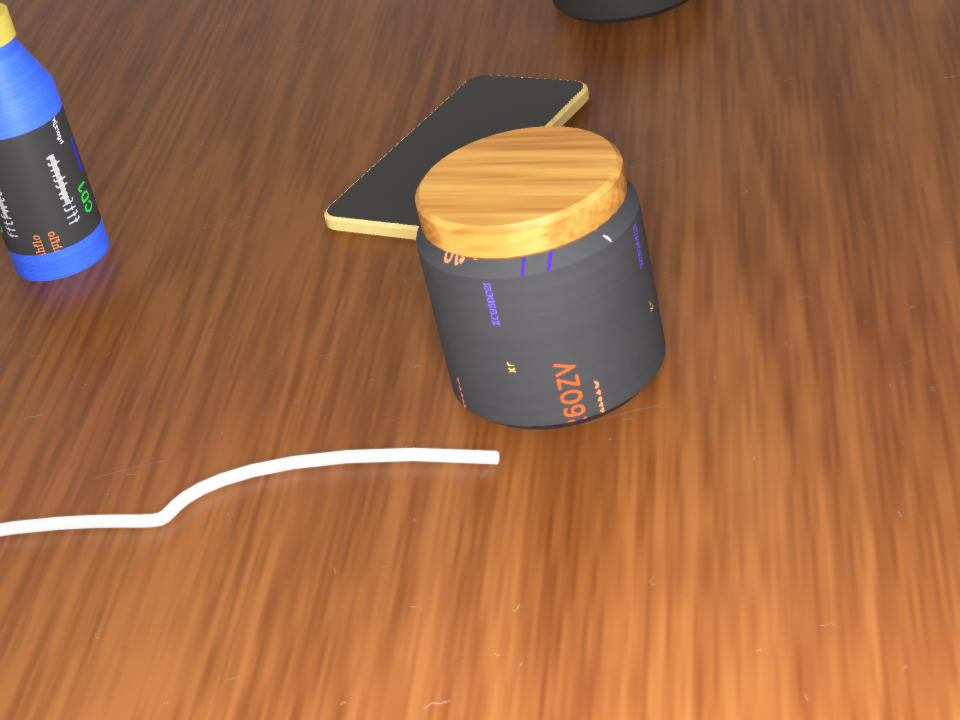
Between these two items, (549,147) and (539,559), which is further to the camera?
(549,147)

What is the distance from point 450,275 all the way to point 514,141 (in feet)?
0.235

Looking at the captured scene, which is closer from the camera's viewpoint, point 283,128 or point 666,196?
point 666,196

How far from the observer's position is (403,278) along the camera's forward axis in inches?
37.01

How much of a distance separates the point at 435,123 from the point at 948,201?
0.281m

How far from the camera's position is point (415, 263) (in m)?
0.950

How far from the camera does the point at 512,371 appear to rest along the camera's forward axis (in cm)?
79.4

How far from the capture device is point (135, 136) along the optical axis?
1.136 metres

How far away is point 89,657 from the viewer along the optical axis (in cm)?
75.0

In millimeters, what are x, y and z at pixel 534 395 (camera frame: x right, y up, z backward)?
(21, -14, -798)

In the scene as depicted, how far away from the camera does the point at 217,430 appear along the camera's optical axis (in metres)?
0.863

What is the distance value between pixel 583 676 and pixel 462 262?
176 mm

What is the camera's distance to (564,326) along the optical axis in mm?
781

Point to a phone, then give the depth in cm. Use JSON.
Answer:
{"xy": [443, 134], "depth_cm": 104.0}

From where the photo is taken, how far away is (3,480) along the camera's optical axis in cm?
86.4

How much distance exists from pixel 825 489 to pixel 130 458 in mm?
296

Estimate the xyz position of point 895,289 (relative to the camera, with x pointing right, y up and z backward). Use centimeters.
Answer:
(17.3, 2.9, -84.8)

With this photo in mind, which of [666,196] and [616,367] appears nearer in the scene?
[616,367]
